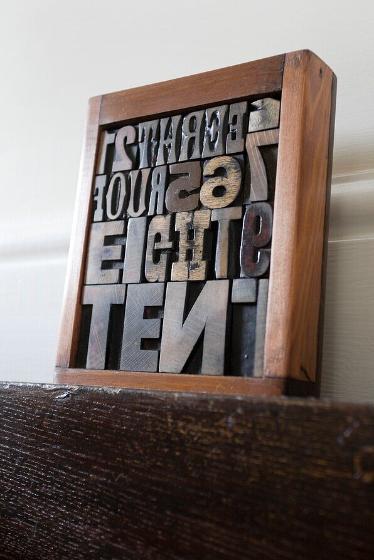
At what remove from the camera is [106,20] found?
25.8 inches

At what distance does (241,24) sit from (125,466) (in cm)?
41

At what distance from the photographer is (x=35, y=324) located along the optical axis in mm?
611

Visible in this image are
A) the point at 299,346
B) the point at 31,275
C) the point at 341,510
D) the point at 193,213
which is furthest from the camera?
the point at 31,275

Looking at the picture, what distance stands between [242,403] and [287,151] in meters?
0.18

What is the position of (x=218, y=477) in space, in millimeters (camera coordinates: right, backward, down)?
(14, -278, 89)

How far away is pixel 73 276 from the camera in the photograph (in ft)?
1.53

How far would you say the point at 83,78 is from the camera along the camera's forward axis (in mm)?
656

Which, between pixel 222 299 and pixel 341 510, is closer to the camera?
pixel 341 510

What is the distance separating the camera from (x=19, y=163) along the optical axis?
0.68 m

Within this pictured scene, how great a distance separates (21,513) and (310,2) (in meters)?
0.45

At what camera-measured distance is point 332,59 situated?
0.48m

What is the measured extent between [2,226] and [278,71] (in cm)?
38

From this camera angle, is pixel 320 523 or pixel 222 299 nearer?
pixel 320 523

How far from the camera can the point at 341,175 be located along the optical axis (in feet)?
1.50

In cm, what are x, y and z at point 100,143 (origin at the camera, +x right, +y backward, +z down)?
(-7, -49, -11)

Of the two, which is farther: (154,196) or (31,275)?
(31,275)

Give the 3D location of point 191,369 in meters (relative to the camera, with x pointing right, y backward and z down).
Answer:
(0.00, -0.39, 0.06)

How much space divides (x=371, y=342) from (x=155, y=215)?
175 mm

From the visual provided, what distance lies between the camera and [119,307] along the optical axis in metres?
0.44

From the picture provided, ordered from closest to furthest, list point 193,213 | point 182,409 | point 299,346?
point 182,409 < point 299,346 < point 193,213

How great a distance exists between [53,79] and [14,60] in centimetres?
8

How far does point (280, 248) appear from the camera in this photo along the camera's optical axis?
0.36 metres
